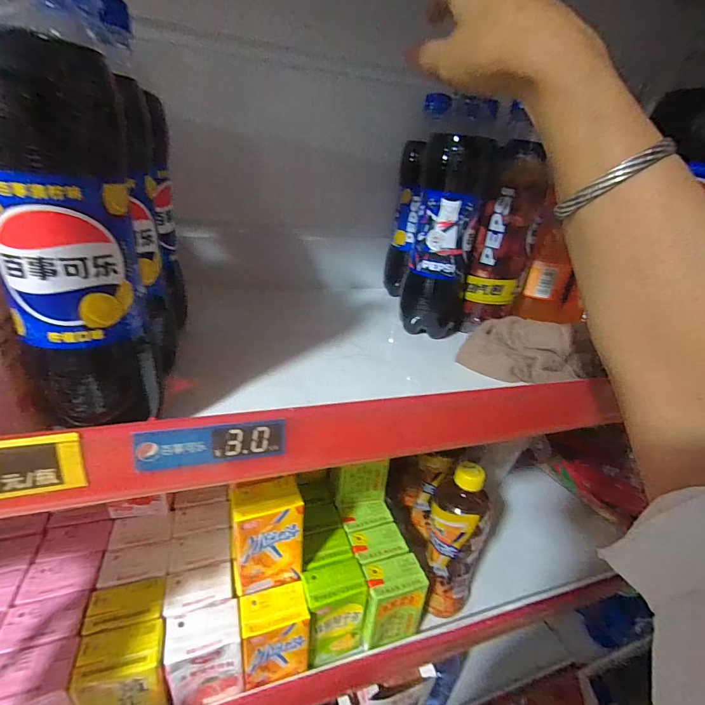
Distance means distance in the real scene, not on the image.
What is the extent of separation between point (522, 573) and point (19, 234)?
684mm

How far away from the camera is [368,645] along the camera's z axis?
42.1cm

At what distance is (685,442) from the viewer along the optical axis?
0.18 meters

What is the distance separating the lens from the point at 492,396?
283mm

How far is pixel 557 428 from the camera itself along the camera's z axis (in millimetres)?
306

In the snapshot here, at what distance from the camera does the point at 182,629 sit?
34.5cm

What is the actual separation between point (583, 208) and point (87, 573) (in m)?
0.53

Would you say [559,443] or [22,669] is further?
[559,443]

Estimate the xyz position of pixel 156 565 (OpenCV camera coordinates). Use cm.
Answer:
(-20.9, 22.7, 39.7)

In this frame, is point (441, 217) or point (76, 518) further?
point (76, 518)

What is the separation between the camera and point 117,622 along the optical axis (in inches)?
13.59

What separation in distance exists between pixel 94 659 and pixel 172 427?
277 mm

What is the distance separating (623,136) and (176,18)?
861mm

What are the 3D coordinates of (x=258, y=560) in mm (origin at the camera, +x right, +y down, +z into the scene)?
(-93, 205, 367)

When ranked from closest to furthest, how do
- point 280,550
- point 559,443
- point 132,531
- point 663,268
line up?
point 663,268
point 280,550
point 132,531
point 559,443

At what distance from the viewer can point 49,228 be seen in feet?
0.53

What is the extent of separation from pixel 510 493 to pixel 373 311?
1.469ft

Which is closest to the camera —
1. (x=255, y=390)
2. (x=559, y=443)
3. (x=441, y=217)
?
(x=255, y=390)

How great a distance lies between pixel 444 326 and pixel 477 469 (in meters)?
0.16

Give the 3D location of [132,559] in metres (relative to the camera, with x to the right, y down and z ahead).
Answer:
(-0.236, 0.222, 0.400)

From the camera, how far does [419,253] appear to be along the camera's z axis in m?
0.36

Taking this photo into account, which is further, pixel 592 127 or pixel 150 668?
pixel 150 668

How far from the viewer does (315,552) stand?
0.43m
